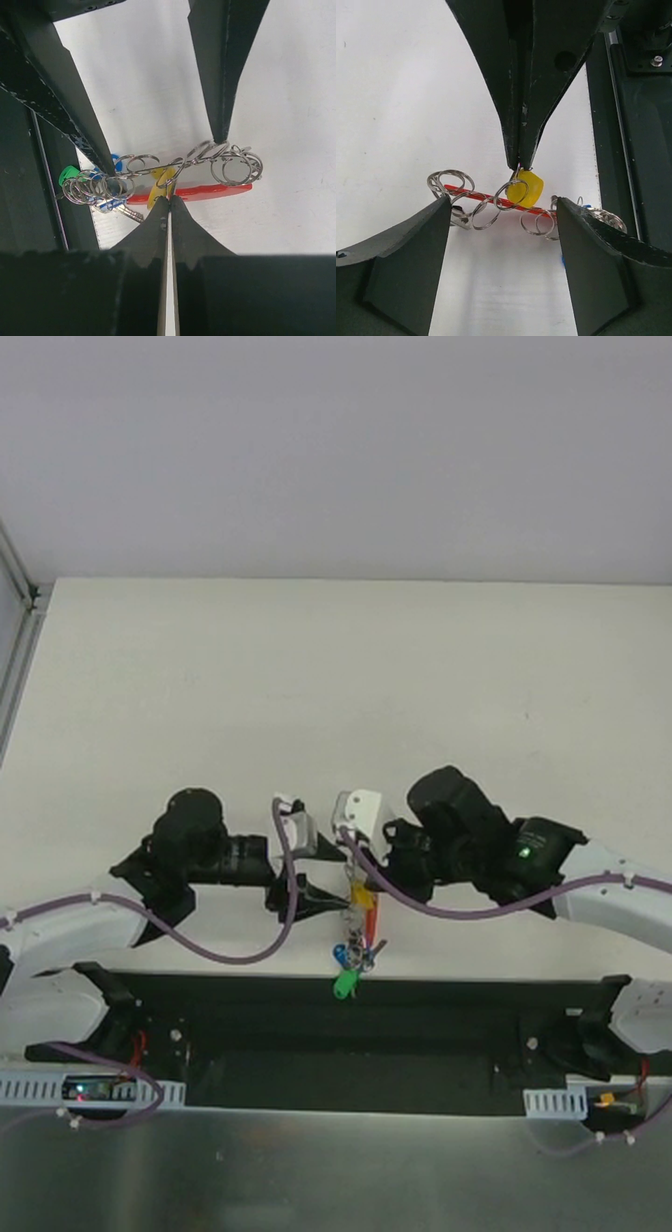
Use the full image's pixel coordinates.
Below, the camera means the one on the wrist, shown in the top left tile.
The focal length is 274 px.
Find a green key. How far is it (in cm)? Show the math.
Pixel: (68, 176)
Endpoints: (58, 181), (76, 168)
Apparent span = sqrt((76 - 58)^2 + (181 - 168)^2) = 22 px
True span: about 2.2 cm
Depth = focal length * true span / apparent span = 274 * 2.2 / 22 = 27.4 cm
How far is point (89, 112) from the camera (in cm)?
13.2
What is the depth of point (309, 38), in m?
0.26
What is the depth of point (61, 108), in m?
0.10
